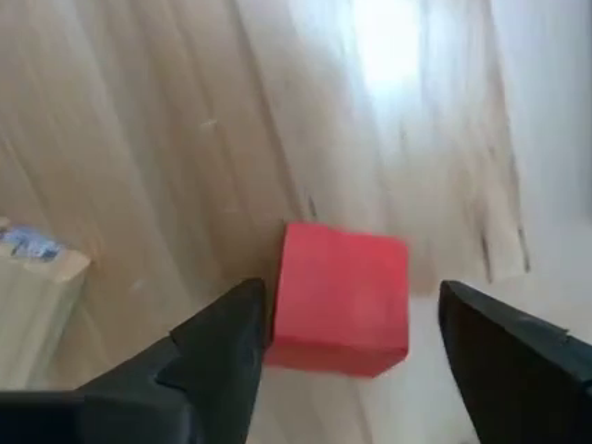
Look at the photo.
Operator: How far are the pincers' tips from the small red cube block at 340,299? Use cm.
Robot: 1.1 cm in a straight line.
